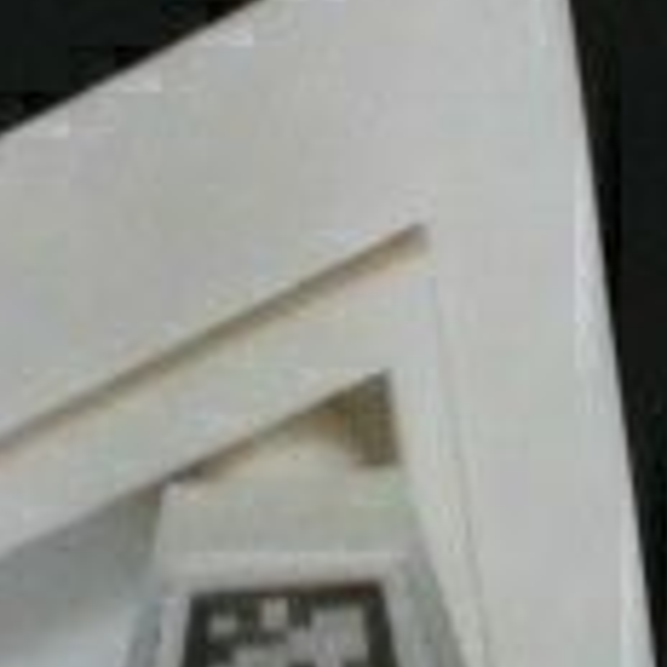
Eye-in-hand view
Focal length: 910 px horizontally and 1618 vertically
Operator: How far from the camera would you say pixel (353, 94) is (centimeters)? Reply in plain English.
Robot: Along the camera's viewing axis, pixel (353, 94) is 11.5 cm out.
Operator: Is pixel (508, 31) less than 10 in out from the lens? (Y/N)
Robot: Y
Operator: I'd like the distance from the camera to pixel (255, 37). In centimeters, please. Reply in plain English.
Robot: Pixel (255, 37) is at a depth of 11.4 cm.
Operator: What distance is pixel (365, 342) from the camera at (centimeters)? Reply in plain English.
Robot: The depth of pixel (365, 342) is 11.7 cm.
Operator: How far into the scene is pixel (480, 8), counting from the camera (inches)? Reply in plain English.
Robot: Pixel (480, 8) sits 4.5 in from the camera.
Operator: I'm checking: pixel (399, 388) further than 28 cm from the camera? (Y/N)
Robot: N
